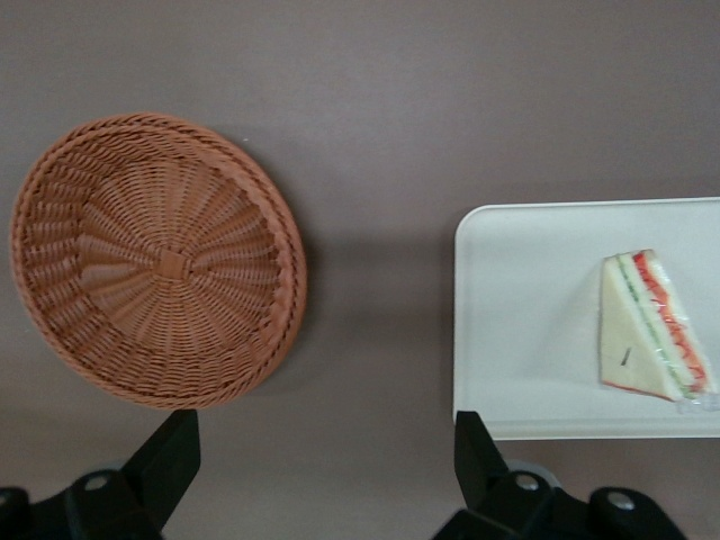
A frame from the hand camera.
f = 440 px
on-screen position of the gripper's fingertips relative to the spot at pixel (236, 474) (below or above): above
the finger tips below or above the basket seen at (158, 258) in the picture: below
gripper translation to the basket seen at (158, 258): 20.2cm left, then 2.1cm up, then 30.3cm forward
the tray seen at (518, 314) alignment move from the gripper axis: 17.8cm right, then 3.8cm down
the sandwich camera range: 39.5cm
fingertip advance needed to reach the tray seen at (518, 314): 29.6cm
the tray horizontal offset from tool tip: 17.8cm right
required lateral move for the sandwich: right
